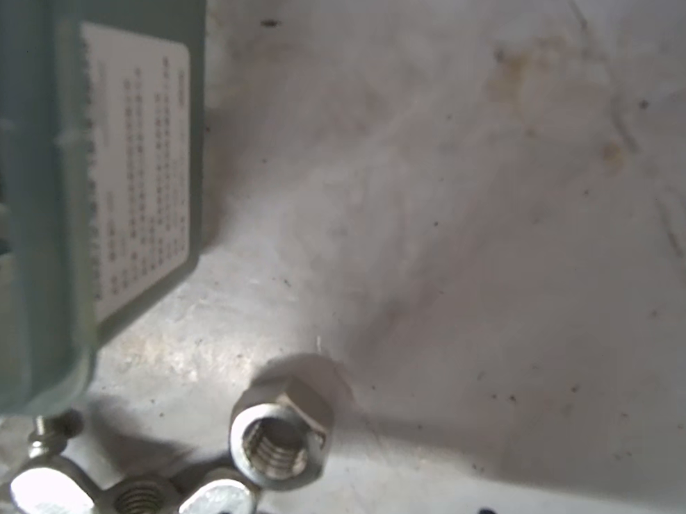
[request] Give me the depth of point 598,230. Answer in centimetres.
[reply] About 8.8 centimeters
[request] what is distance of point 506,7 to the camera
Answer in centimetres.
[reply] About 8.1 centimeters
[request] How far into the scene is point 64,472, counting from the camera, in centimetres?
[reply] About 11.2 centimeters
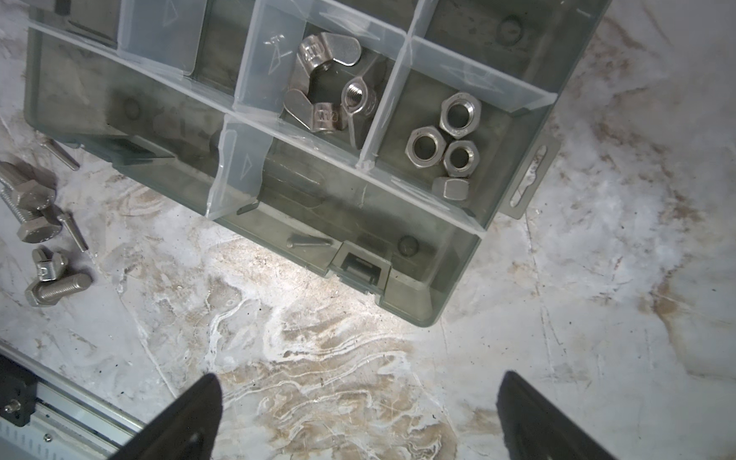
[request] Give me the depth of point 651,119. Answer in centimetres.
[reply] About 17.4 centimeters
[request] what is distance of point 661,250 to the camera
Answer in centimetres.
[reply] About 18.9 centimeters
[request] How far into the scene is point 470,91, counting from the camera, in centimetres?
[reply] About 17.4 centimeters
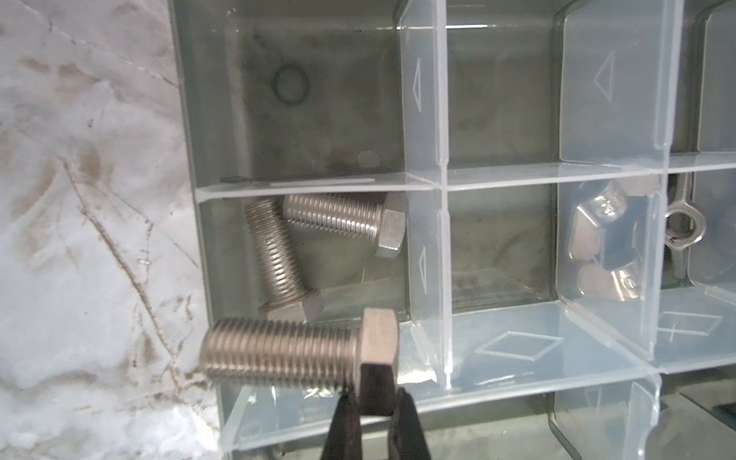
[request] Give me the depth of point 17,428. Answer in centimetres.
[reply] About 17.2 centimeters
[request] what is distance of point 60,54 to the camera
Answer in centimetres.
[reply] About 14.6 centimeters
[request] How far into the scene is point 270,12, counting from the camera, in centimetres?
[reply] About 14.8 centimeters
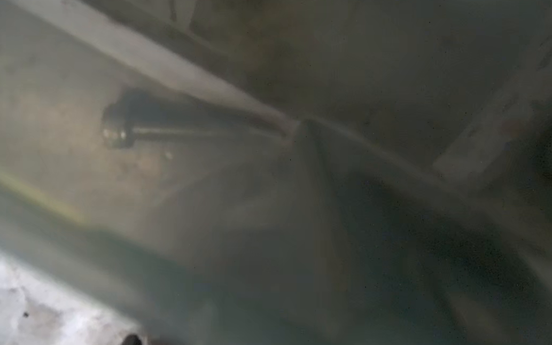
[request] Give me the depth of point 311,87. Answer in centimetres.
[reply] About 7.0 centimeters
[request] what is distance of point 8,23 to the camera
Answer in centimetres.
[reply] About 6.1 centimeters
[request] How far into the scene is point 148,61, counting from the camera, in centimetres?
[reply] About 6.6 centimeters
